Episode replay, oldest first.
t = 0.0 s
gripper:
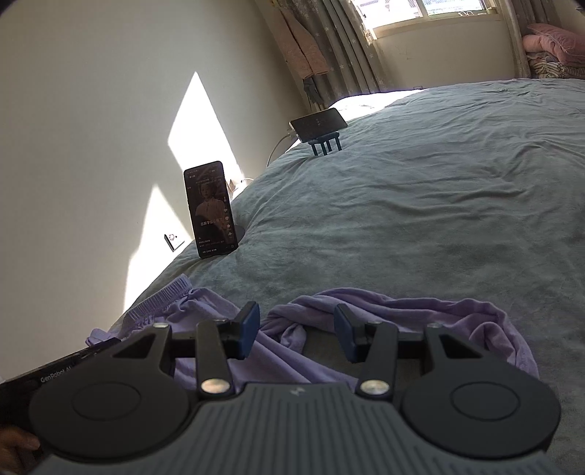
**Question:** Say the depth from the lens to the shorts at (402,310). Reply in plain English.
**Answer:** Maybe 21.9 centimeters.

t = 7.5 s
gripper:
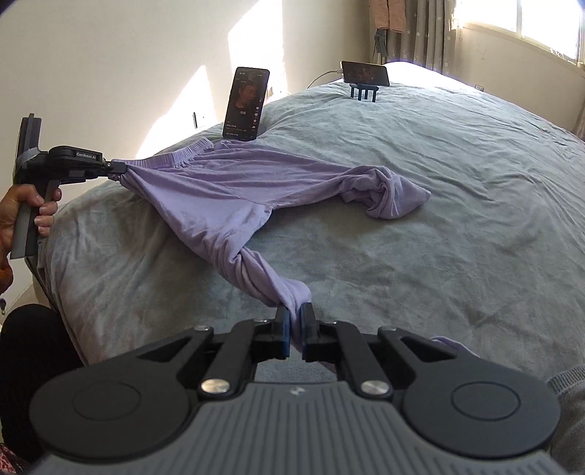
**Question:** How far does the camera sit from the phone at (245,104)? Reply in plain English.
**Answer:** I'd estimate 51.8 centimeters.

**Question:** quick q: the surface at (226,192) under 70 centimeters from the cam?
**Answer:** yes

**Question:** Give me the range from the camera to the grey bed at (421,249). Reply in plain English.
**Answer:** Around 30.2 centimeters.

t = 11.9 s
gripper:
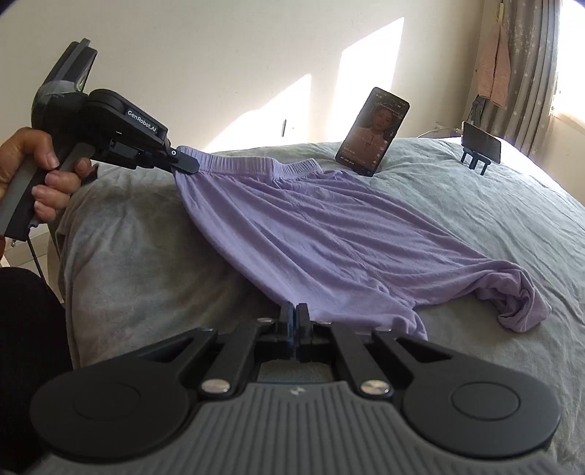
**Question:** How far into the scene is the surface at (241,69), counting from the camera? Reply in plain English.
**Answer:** 87.4 centimeters.

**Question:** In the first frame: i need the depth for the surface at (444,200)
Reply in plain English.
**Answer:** About 34.0 centimeters.

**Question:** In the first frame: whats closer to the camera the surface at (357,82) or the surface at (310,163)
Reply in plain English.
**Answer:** The surface at (310,163) is in front.

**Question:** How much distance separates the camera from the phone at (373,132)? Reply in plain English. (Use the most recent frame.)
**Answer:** Roughly 44.5 centimeters from the viewpoint.

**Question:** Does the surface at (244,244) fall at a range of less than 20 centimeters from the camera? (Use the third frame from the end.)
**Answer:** no

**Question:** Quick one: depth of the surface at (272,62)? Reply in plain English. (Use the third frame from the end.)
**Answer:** 202.0 centimeters.

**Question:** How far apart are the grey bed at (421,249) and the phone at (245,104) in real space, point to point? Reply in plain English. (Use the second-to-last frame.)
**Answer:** About 45.0 centimeters, straight-line.

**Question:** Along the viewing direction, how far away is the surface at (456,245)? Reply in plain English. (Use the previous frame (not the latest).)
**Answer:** Maybe 30.3 centimeters.

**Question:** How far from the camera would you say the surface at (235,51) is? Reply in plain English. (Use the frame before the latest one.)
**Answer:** About 111.9 centimeters.

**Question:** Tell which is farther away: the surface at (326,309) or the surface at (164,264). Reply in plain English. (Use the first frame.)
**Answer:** the surface at (164,264)

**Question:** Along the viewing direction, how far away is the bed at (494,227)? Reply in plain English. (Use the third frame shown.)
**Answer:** Approximately 37.7 centimeters.

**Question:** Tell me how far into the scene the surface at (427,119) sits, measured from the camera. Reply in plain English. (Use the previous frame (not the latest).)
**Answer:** That's 62.7 centimeters.

